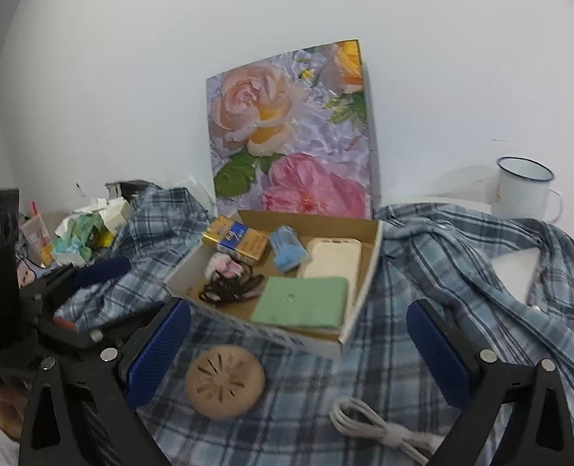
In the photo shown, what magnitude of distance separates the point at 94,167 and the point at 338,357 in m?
0.98

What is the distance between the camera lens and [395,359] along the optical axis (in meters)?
0.20

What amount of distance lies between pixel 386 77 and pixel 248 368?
1.523ft

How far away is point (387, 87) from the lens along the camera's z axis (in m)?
0.36

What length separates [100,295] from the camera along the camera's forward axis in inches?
14.05

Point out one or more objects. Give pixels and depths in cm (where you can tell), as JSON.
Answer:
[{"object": "enamel mug", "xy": [522, 189]}, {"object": "disc", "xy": [224, 380], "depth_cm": 20.6}, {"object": "white coiled cable", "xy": [373, 427]}, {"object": "floral board", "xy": [289, 130], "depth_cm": 38.7}]

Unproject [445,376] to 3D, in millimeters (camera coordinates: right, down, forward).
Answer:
(54, 50, 66)

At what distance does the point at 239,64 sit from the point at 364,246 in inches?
16.00

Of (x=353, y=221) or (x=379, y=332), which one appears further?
(x=353, y=221)

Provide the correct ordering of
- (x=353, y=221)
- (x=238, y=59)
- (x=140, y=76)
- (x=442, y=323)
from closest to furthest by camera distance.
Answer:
(x=442, y=323) → (x=353, y=221) → (x=238, y=59) → (x=140, y=76)

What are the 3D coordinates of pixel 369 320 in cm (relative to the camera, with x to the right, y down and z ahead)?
(8.5, 9.2, 24.7)

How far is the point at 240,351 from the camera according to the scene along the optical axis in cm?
23.2

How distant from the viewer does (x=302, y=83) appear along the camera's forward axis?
35.3 centimetres

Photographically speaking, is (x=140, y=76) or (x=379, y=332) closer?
(x=379, y=332)

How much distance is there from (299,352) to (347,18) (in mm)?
498

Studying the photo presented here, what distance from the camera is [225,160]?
457mm

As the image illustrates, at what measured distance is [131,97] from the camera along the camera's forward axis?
52.6cm

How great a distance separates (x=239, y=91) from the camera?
40.2cm
